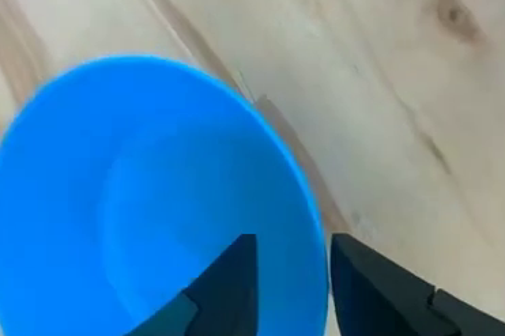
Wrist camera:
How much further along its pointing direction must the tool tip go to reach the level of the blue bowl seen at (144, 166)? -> ~65 mm
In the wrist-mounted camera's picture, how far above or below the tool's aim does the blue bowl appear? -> up: 2 mm
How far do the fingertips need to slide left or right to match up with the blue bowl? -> left: 55 mm
